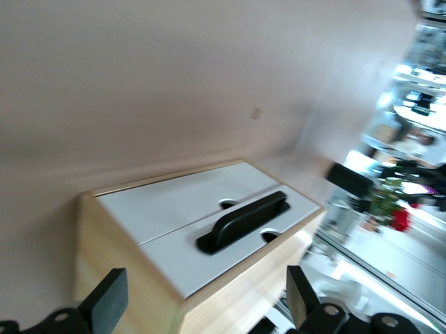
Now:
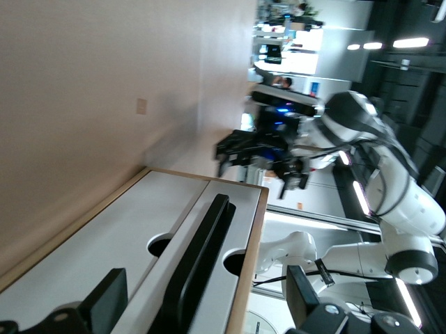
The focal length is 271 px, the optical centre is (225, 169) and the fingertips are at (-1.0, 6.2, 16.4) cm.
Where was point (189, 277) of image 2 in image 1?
[233, 220]
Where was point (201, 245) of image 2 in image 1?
[249, 210]
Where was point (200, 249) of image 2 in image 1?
[247, 212]
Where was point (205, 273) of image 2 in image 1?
[245, 230]
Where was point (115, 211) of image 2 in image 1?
[209, 175]
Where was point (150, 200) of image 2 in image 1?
[234, 178]
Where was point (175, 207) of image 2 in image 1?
[248, 189]
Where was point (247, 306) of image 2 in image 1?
[261, 259]
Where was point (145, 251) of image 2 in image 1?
[216, 204]
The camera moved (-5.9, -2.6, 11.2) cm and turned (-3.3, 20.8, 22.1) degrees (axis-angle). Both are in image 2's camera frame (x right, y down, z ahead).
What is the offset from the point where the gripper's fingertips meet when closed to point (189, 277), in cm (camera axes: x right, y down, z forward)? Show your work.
In image 1: (233, 220)
Lens distortion: small
Without the rotation = (233, 220) rotated by (3.3, -20.8, -22.1) degrees = (151, 218)
Disparity in y = 218 - 277 = -59 px
Pixels from centre = 218 - 169 = 49 px
Depth = (focal length * move down - pixels from centre * move ahead) / disparity = (271 * (-2.6) - 49 * 11.2) / (-59) = (-704.6 - 548.8) / (-59) = -1253.4 / (-59) = 21.2 cm
Right of the camera = (x - centre x) * depth / focal length = (189 - 225) * 21.2 / 271 = -2.8 cm
Down from the camera = (y - centre y) * depth / focal length = (277 - 169) * 21.2 / 271 = 8.4 cm
Offset = (right, down, depth) - fingertips = (-2.8, 8.4, 21.2) - (-1.0, 6.2, 16.4) = (-1.8, 2.2, 4.8) cm
Between the fingers? no
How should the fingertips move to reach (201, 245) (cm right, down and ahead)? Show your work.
In image 1: (249, 210)
Lens distortion: small
Without the rotation = (249, 210) rotated by (3.3, -20.8, -22.1) degrees = (163, 202)
Disparity in y = 202 - 245 = -43 px
Pixels from centre = 202 - 169 = 33 px
Depth = (focal length * move down - pixels from centre * move ahead) / disparity = (271 * (-2.6) - 33 * 11.2) / (-43) = (-704.6 - 369.6) / (-43) = -1074.2 / (-43) = 25.0 cm
Right of the camera = (x - centre x) * depth / focal length = (201 - 225) * 25.0 / 271 = -2.2 cm
Down from the camera = (y - centre y) * depth / focal length = (245 - 169) * 25.0 / 271 = 7.0 cm
Offset = (right, down, depth) - fingertips = (-2.2, 7.0, 25.0) - (-1.0, 6.2, 16.4) = (-1.2, 0.8, 8.6) cm
Between the fingers? no
